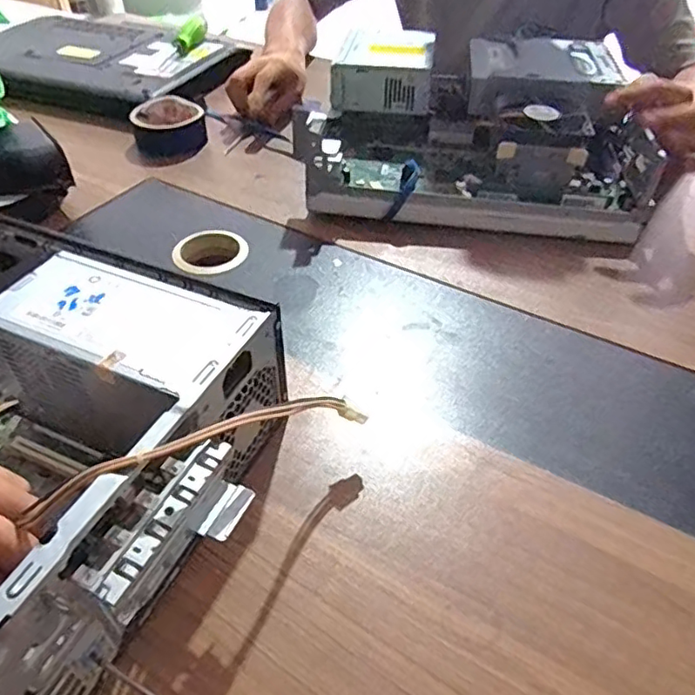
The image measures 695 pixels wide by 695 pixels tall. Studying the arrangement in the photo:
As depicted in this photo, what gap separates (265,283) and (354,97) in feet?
0.937

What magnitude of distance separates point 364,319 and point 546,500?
20.7cm

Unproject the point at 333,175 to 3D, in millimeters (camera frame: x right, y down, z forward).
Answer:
(-14, -170, 586)

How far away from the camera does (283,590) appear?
1.081ft

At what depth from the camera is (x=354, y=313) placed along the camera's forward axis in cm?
50.7

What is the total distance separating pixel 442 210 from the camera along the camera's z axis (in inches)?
22.72

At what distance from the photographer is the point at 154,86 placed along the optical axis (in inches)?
30.90

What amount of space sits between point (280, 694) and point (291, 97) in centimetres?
69.8

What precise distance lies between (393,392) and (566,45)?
58.7cm

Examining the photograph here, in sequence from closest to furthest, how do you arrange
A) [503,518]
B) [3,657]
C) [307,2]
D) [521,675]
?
[3,657] < [521,675] < [503,518] < [307,2]

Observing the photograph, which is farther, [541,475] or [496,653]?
[541,475]

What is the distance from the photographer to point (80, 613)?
0.263 m

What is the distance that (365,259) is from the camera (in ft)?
1.851

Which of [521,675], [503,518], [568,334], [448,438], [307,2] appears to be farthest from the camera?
[307,2]

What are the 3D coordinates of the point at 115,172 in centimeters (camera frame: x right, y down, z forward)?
(-25.7, -19.4, 65.5)

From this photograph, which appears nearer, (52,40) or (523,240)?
(523,240)

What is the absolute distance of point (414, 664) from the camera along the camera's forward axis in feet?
0.991

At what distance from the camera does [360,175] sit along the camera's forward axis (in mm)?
637

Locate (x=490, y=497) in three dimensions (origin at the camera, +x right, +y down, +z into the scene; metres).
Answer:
(0.090, 0.095, 0.373)

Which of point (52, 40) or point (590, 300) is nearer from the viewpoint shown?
point (590, 300)

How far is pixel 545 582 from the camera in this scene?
335mm

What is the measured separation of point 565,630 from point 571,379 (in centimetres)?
19.5

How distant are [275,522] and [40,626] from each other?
0.144 metres
